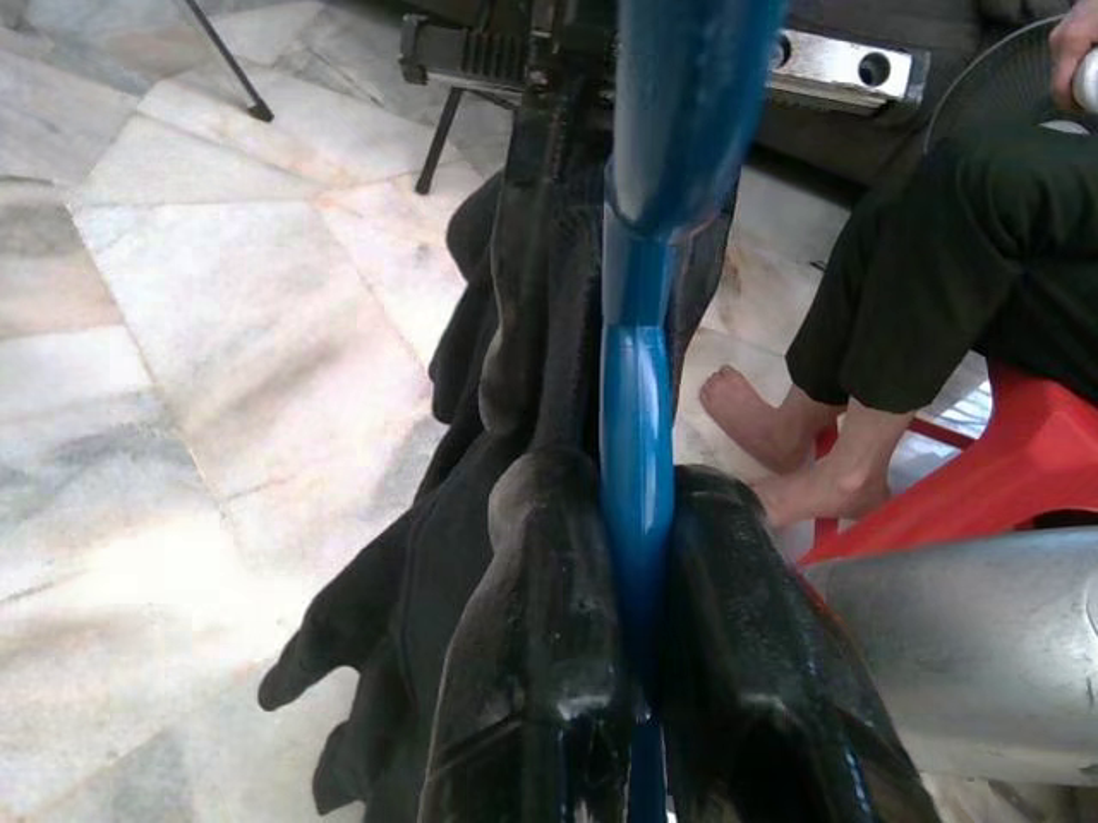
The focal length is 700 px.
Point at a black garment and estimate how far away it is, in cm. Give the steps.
Pixel: (978, 258)
Opposite edges: (942, 144), (942, 384)
Size in the image = 384 − 144 = 240 px
Actual size ≈ 24.0 cm
Depth = focal length × actual size ÷ size in the image = 700 × 24.0 ÷ 240 = 70.0 cm
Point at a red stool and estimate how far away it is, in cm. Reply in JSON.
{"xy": [1031, 467], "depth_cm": 67.7}
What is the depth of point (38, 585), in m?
0.717
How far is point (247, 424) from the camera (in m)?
0.876
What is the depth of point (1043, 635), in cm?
24.9
